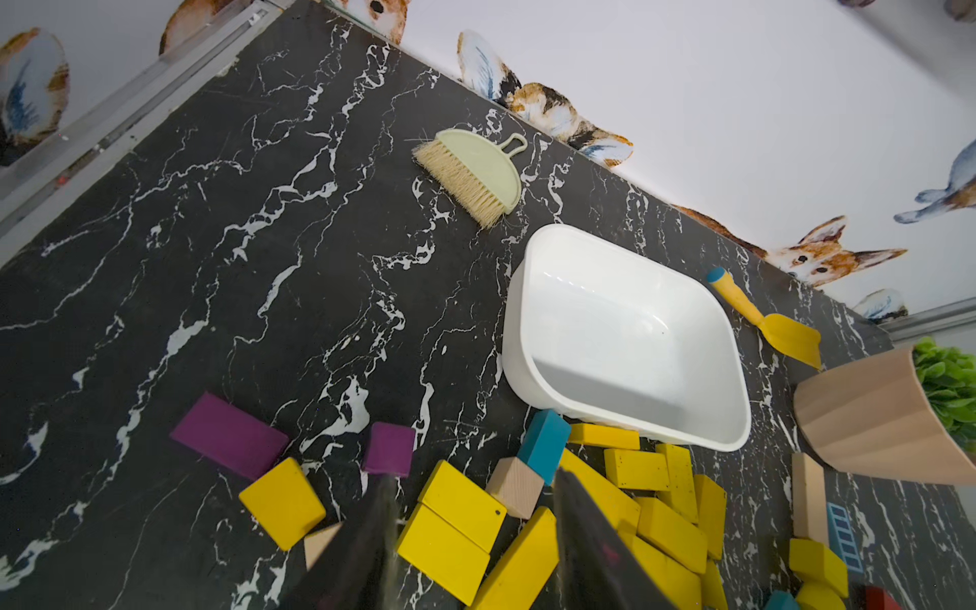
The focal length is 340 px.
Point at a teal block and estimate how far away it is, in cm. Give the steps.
Pixel: (547, 435)
Edge pixels: (524, 437), (562, 452)
Apparent size = sqrt((562 - 524)^2 + (452 - 437)^2) = 41 px
Actual size: about 3.2 cm
Distance from the camera = focal length * actual size / apparent size = 340 * 3.2 / 41 = 26.5 cm
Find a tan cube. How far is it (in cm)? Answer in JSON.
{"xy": [513, 486], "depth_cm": 25.0}
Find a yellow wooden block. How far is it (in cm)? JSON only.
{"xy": [435, 547], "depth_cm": 23.0}
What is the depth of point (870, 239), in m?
0.536
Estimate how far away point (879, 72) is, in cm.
38.3
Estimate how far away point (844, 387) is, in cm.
38.9
